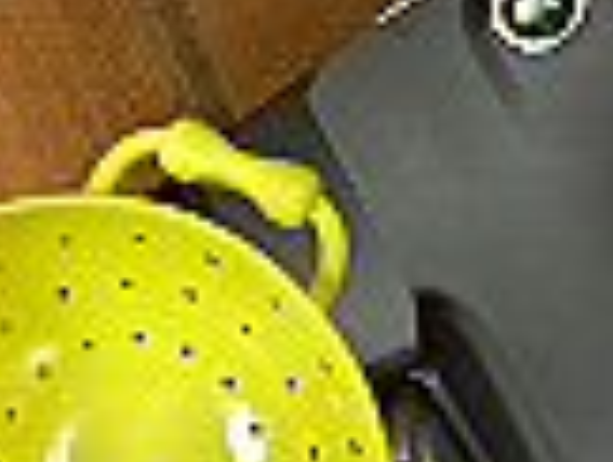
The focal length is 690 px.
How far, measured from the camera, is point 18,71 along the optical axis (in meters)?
0.993

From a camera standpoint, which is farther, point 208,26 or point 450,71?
point 208,26

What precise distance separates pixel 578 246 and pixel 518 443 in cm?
13.3

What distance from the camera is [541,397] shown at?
1.504 feet

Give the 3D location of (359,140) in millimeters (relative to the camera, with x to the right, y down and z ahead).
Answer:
(38, -66, 494)

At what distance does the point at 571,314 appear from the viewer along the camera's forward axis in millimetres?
443

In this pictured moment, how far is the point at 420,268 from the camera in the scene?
486 mm

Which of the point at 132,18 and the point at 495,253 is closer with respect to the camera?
the point at 495,253

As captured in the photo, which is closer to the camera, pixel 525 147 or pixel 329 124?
pixel 525 147

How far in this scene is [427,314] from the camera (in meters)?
0.476

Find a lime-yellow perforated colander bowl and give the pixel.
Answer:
(56,405)

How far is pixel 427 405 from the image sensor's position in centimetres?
45.0

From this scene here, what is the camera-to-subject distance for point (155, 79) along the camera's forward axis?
35.01 inches

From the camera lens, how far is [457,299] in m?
0.474

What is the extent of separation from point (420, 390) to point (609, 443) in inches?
4.80

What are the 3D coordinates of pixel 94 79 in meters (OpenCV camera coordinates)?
(-0.293, -0.210, 0.934)

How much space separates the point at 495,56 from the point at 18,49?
78.1 cm

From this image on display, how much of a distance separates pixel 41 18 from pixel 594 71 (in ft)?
2.588
